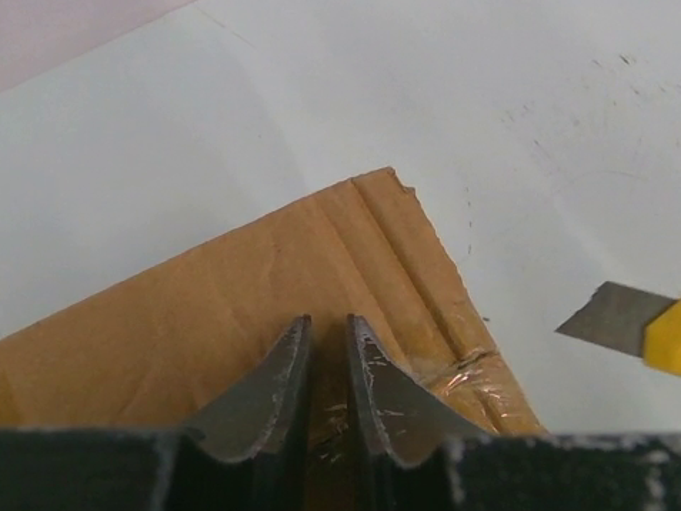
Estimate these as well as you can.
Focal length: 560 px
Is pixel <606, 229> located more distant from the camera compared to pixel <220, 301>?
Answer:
Yes.
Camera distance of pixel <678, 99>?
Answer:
42.9 centimetres.
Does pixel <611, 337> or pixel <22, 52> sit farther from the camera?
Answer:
Pixel <22, 52>.
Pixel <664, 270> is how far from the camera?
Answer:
37.8 centimetres.
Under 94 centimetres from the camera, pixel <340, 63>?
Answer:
Yes.
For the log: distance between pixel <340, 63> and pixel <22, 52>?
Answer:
24.1 centimetres.
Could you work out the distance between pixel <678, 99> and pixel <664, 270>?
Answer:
14.5 centimetres.
